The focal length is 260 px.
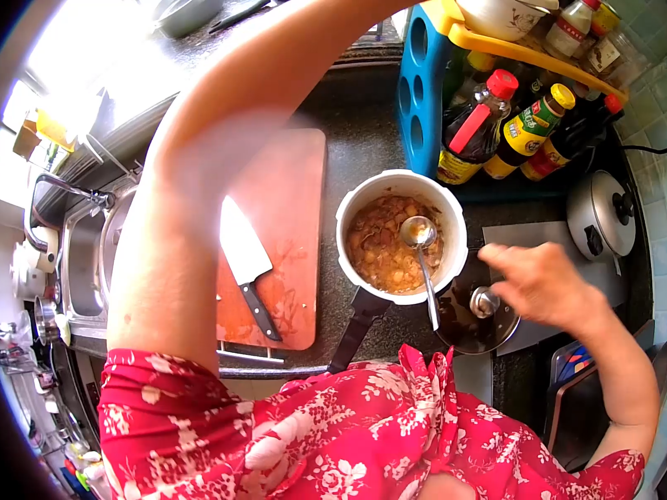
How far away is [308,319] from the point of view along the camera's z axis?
1.329 feet

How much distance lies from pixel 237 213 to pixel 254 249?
3.06 inches

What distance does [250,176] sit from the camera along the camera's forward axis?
17.50 inches

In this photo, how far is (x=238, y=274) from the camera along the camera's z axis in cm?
41.0

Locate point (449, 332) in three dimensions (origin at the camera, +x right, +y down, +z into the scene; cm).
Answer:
(22.2, 16.3, 44.4)

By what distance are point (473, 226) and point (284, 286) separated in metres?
0.355

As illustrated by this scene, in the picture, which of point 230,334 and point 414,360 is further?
point 230,334

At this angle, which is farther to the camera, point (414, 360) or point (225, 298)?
point (225, 298)

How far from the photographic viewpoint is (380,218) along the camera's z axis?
15.89 inches

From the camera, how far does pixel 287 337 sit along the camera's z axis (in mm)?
406

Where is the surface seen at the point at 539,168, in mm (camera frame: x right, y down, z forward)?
(389, -162, 357)

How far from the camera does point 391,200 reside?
408 mm

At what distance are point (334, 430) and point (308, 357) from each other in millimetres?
294

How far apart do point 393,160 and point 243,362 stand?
0.482 metres

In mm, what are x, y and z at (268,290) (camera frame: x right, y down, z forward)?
(-110, 67, 418)

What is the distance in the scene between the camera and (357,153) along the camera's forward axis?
1.532 ft

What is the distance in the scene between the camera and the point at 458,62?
0.272 metres

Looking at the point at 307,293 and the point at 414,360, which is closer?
the point at 414,360

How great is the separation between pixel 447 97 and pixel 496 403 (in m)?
0.587

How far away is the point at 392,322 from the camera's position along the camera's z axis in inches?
16.48

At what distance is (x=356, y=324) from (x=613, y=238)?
56.4 cm
